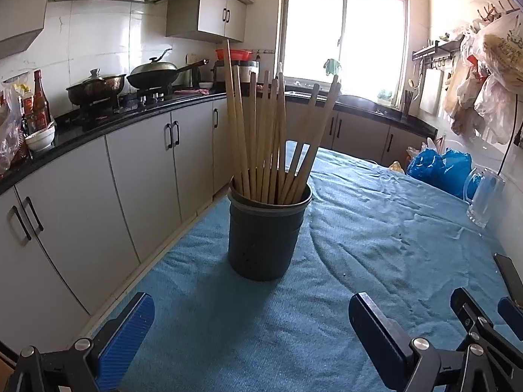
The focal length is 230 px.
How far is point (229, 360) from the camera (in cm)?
17.5
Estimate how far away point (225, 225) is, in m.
0.32
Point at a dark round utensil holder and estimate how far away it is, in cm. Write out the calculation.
Position in the image: (263, 232)
Edges: (229, 228), (298, 234)
Apparent span = sqrt((298 - 229)^2 + (234 - 228)^2) = 69 px
Real span: about 6.9 cm
Distance from the camera = focal length * real span / apparent span = 230 * 6.9 / 69 = 23.0 cm
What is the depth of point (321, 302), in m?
0.23
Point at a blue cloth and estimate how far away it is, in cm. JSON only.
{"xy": [246, 370], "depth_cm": 16.8}
